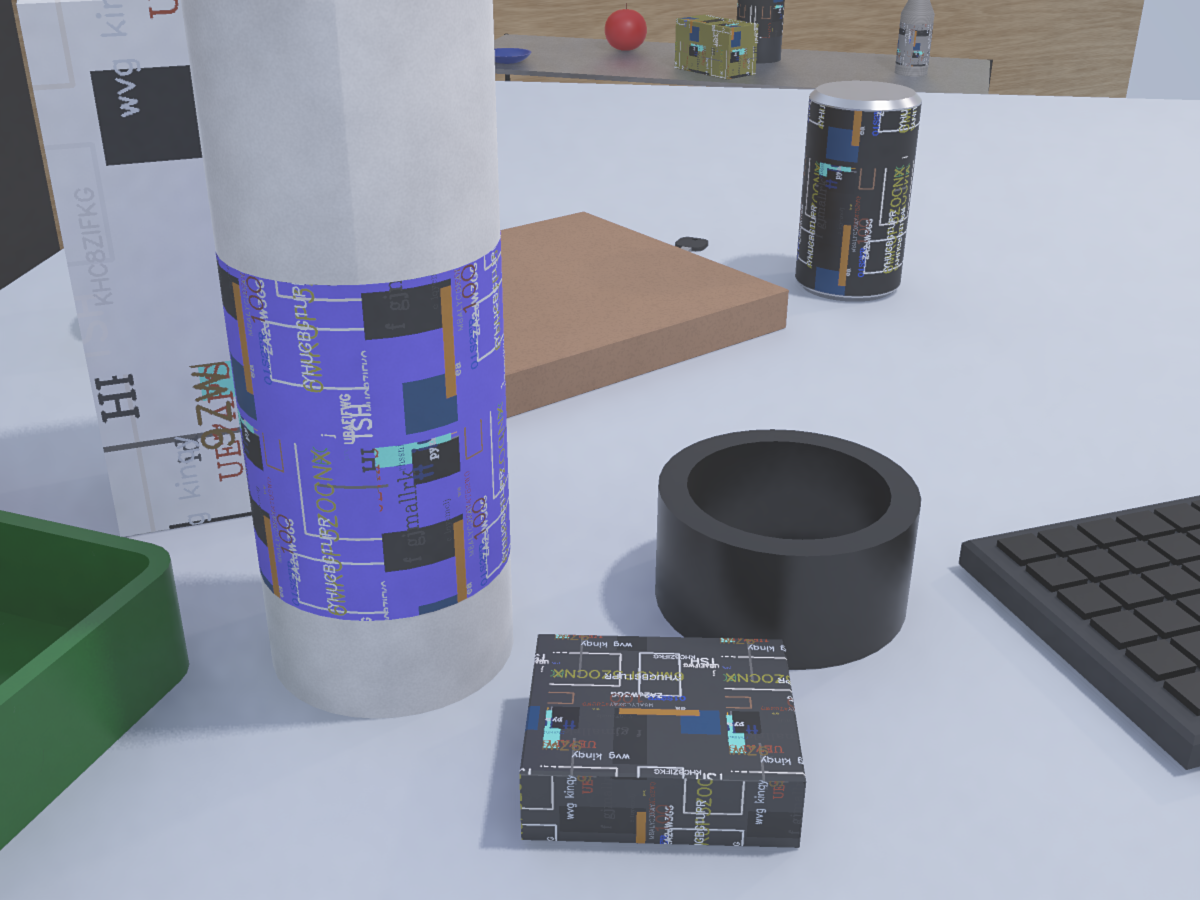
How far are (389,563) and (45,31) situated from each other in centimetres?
22.5

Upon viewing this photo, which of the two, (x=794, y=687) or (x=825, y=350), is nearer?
(x=794, y=687)

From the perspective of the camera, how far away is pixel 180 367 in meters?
0.515

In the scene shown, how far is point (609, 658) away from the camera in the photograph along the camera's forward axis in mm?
420

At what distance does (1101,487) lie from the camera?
581 millimetres

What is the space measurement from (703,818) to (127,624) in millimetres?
196

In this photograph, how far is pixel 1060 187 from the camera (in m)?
1.020

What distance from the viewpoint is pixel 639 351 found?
2.237 ft

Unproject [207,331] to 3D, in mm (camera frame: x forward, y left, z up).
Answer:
(512, 157, 47)

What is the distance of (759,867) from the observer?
1.231ft

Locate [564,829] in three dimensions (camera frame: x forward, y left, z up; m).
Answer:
(0.381, 0.011, -0.113)

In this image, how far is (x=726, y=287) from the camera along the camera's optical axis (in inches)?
29.16

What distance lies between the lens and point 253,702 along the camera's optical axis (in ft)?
1.450

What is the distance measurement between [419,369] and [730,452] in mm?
169

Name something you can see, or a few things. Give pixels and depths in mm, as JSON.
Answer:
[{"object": "box", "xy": [661, 742], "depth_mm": 383}, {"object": "key", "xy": [692, 244], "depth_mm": 878}]

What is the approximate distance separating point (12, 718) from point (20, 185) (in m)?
1.237

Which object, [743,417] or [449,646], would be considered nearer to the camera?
[449,646]

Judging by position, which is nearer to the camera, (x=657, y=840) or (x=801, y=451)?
(x=657, y=840)
